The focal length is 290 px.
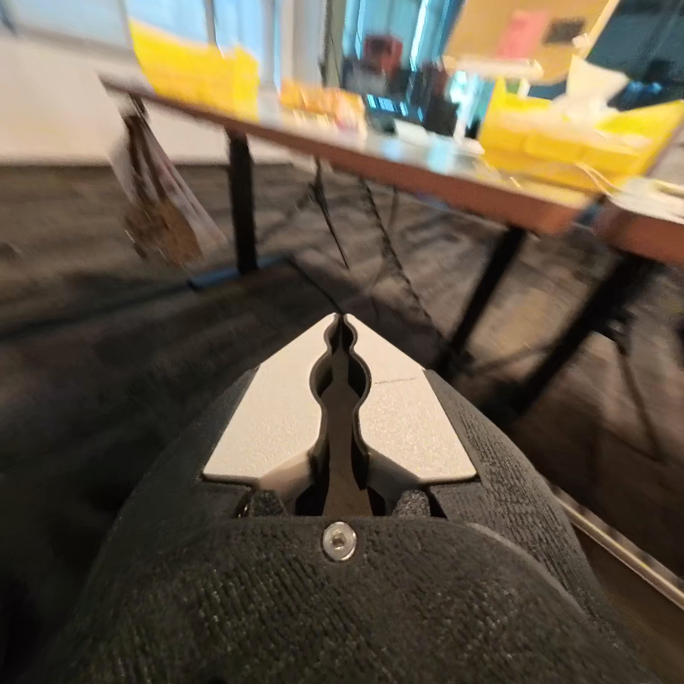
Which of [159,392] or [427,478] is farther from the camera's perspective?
[159,392]

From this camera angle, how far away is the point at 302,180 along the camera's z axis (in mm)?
3306

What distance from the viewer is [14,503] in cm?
58.8

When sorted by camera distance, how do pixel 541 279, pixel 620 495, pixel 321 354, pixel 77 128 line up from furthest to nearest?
pixel 77 128 → pixel 541 279 → pixel 620 495 → pixel 321 354

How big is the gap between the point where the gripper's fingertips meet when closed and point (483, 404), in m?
0.984

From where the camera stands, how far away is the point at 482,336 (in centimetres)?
129.7

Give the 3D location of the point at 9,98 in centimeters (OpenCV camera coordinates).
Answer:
(-230.1, -168.5, 198.6)

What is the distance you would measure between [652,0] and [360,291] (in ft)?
15.465

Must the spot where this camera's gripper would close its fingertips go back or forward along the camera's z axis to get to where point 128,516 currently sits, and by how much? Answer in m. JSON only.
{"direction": "back", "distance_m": 0.096}

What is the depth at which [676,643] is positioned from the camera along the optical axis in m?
0.553

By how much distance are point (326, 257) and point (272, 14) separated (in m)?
3.274

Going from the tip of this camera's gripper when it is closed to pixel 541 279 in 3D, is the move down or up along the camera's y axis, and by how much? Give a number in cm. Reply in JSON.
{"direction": "up", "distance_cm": 41.3}

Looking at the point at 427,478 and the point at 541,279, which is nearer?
the point at 427,478

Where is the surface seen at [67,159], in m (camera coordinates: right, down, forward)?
(-2.234, -1.489, 2.336)

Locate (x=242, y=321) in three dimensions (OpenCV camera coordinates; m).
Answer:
(-0.399, -0.084, 1.153)

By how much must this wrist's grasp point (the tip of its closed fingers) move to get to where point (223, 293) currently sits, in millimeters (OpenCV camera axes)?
(-527, -202, 1128)

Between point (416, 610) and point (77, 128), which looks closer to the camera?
point (416, 610)

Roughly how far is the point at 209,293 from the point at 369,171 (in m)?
1.047

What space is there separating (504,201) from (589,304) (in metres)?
0.423

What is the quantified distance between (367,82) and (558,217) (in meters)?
4.565

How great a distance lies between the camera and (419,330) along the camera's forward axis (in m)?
1.267

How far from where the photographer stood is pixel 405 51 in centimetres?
414.5

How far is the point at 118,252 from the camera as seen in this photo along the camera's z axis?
1.435 meters

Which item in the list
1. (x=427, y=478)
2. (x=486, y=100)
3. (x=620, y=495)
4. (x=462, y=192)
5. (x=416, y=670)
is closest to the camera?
(x=416, y=670)

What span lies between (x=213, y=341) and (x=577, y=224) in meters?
4.339

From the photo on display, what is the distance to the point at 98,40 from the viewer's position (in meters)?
2.213

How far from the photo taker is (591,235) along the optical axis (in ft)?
10.424
